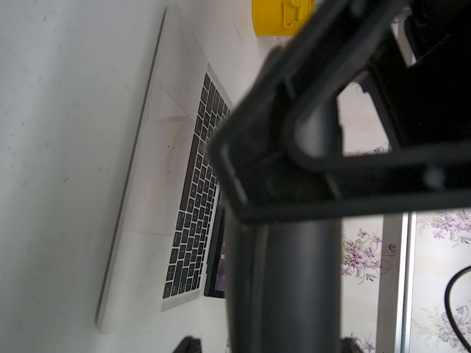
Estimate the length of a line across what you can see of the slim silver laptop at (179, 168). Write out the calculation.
Physical span ≈ 30.0 cm
Edges: (146, 318), (204, 55)
Apparent span = √((204 - 146)² + (318 - 55)²) = 269 px
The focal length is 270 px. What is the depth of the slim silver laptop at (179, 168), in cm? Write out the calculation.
Depth = focal length × physical span / apparent span = 270 × 30.0 / 269 = 30.1 cm
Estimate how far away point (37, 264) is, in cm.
17.6
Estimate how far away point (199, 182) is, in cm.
37.2
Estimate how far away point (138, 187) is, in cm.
25.0
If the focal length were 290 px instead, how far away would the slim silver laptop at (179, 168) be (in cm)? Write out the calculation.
Depth = focal length × physical span / apparent span = 290 × 30.0 / 269 = 32.3 cm
